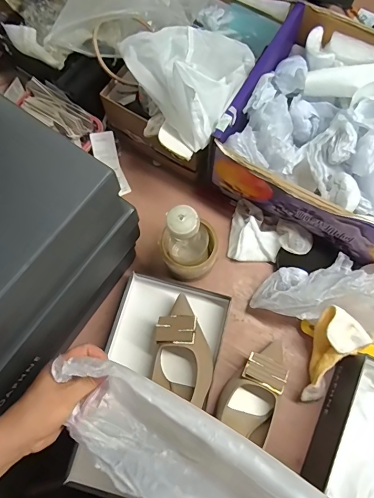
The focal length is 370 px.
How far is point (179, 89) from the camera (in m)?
0.492
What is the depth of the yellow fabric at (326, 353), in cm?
53.1
